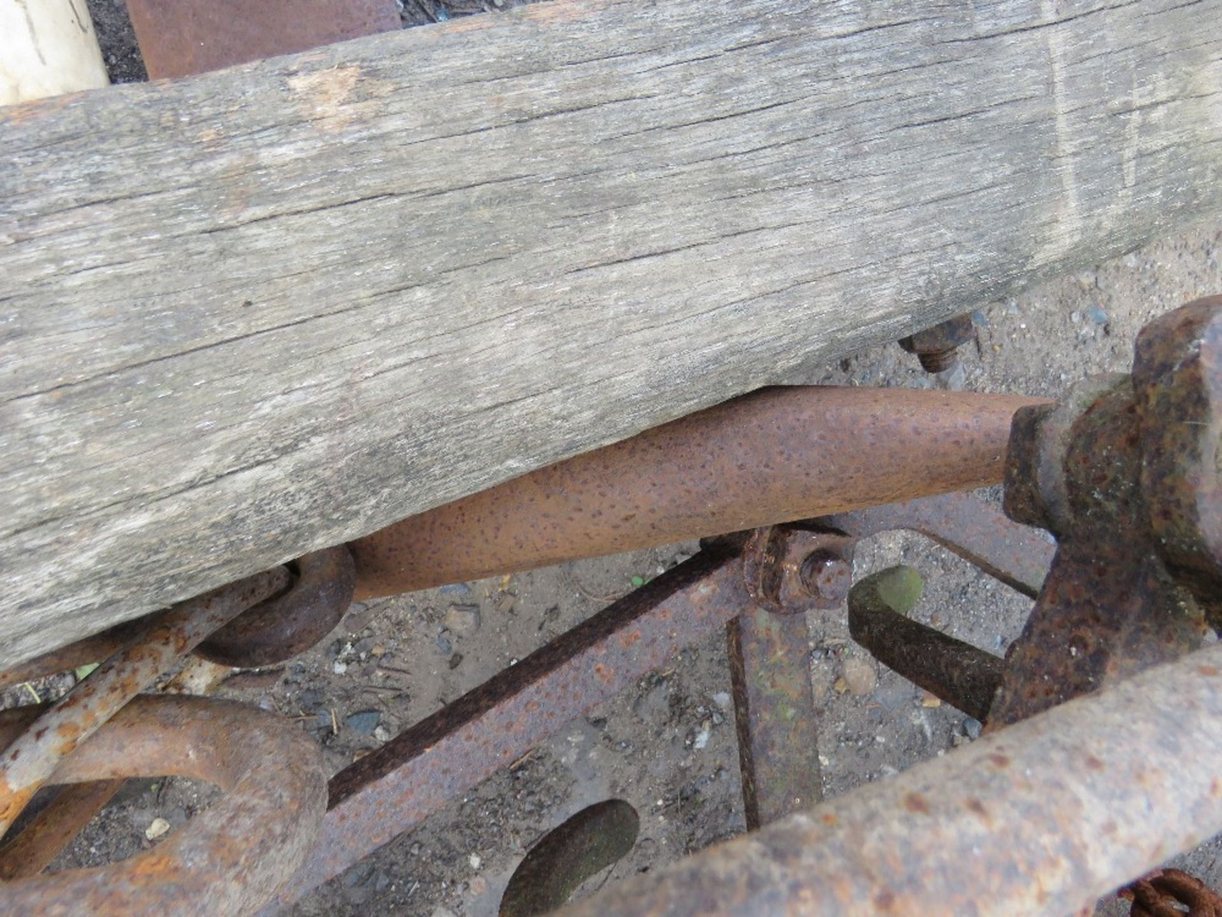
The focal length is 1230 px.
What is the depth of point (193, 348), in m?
0.327
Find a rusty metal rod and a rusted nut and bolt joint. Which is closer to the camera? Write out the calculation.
Rusty metal rod: at (702, 479), depth ≈ 42.9 cm
Rusted nut and bolt joint: at (798, 568), depth ≈ 52.7 cm
Depths: 42.9 < 52.7
Closer: rusty metal rod
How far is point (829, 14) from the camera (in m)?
0.402
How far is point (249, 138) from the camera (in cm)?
33.3
